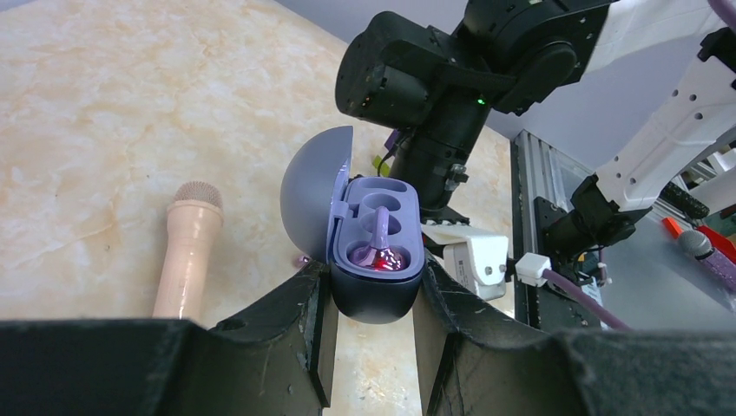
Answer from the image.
Q1. depth check: the point at <606, 88> beyond the open purple charging case at pixel <375, 260>? Format: JSON
A1. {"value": true}

Q2. Report the depth value at the point at <456, 317>. In centimeters, please. Format: JSON
A2. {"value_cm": 8.3}

Q3. How much distance lies between the open purple charging case at pixel <375, 260> and the point at <266, 193>, point to point? In centimeters, please. Format: JSON
A3. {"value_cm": 34.7}

Q4. i need the depth for the point at <211, 152>
In centimeters, please. Format: JSON
A4. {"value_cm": 43.0}

Q5. I want to know how far the point at <456, 317> is from the point at <276, 237>. In centimeters, please. Format: JSON
A5. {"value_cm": 34.3}

